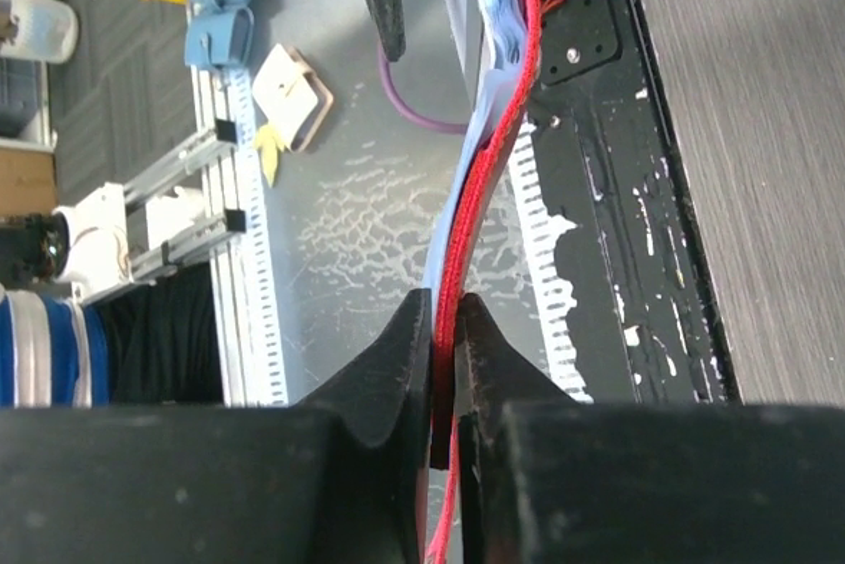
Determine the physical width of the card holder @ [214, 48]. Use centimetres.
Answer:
6.9 cm
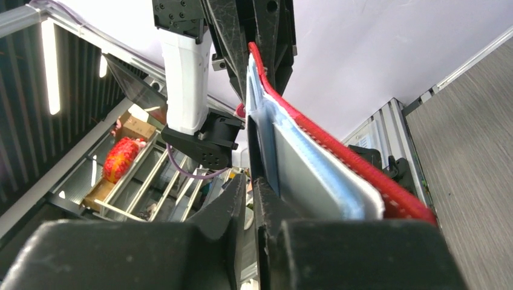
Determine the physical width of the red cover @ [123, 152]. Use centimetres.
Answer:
33.3 cm
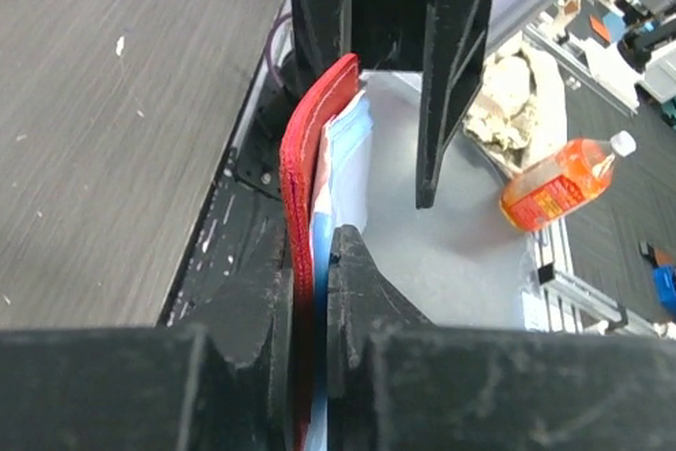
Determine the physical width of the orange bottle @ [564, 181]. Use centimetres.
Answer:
7.9 cm
